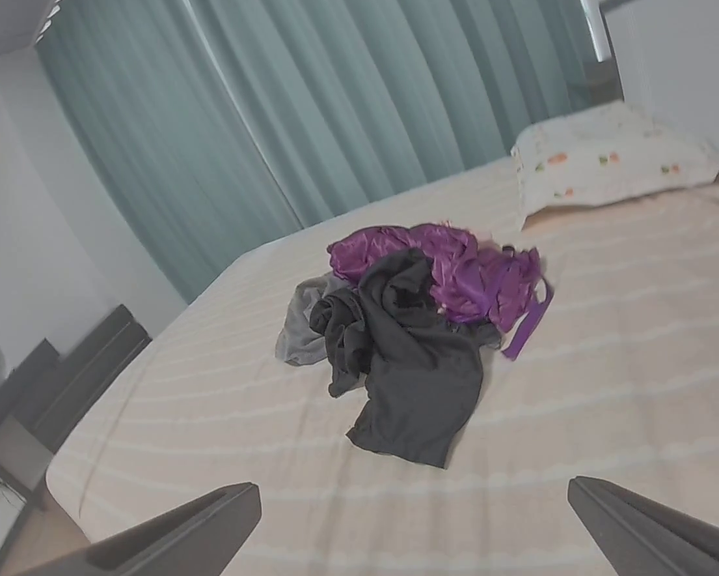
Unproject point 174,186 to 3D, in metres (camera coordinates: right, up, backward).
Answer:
(-1.308, 0.717, -2.221)

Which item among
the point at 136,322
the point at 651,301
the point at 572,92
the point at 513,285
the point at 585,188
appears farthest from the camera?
the point at 136,322

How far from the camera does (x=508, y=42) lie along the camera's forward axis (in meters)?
1.190

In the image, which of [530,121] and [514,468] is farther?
[530,121]

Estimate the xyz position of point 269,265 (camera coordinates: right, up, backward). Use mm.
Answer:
(-371, 94, -1393)

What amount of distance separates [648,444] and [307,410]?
44.5 centimetres

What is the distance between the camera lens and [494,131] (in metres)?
1.392

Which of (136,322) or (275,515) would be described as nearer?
(275,515)

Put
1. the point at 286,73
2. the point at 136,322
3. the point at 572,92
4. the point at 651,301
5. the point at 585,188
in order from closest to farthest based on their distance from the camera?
the point at 651,301
the point at 585,188
the point at 572,92
the point at 286,73
the point at 136,322

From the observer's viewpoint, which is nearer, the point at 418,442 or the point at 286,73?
the point at 418,442

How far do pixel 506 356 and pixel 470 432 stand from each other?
11.5cm

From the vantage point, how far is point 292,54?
1.487 meters

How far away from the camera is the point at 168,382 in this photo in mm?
888

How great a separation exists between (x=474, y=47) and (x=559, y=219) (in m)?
1.098

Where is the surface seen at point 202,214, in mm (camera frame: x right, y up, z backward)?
(-1100, 518, -2278)

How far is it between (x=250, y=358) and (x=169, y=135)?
196.7 cm

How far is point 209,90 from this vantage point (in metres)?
1.730

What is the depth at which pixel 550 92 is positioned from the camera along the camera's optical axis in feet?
4.121

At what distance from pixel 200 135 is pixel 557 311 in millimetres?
2188

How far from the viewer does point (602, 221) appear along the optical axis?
1.736 ft

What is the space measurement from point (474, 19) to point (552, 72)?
0.408m

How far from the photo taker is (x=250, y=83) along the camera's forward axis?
64.49 inches

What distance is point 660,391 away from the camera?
242 millimetres
